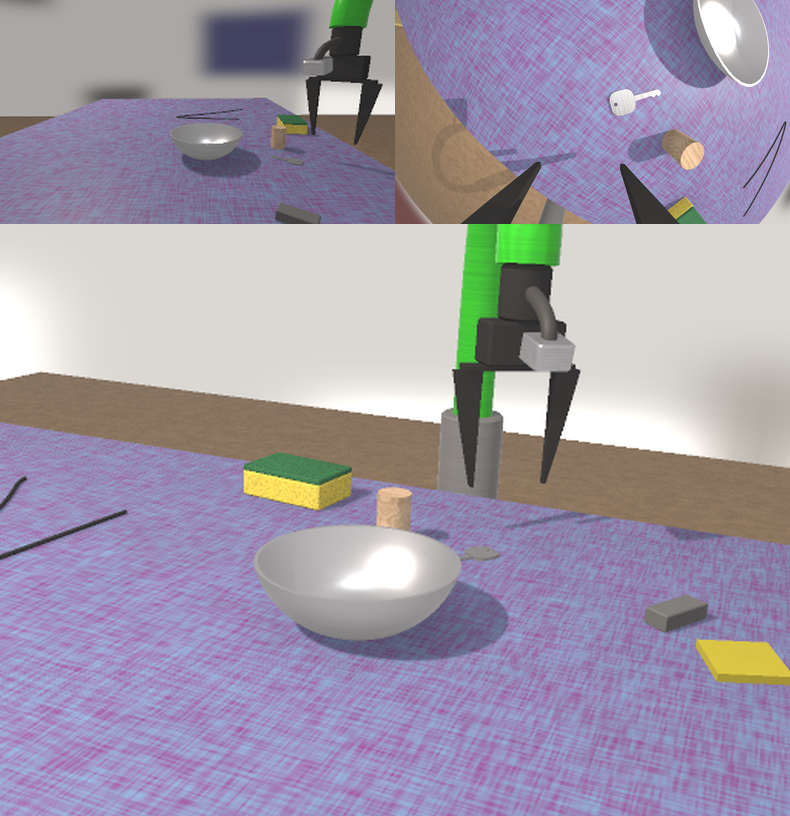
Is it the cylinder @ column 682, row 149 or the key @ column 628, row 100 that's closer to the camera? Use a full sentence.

Depth-wise, of the cylinder @ column 682, row 149 and the key @ column 628, row 100, the nearer is the cylinder.

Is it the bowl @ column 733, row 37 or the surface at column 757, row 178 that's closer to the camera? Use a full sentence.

Depth-wise, of the bowl @ column 733, row 37 and the surface at column 757, row 178, the nearer is the bowl @ column 733, row 37.

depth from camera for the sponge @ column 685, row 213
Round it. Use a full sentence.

The image puts the sponge @ column 685, row 213 at a depth of 18 centimeters.

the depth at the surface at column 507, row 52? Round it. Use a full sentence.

Along the camera's viewing axis, the surface at column 507, row 52 is 16 centimeters out.

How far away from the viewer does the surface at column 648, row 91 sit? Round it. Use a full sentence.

Looking through the camera, the surface at column 648, row 91 is about 17 centimeters away.

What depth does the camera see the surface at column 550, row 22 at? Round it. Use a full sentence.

From the viewpoint of this photo, the surface at column 550, row 22 is 16 centimeters away.

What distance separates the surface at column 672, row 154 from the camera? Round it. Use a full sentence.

The scene depth at the surface at column 672, row 154 is 16 centimeters.

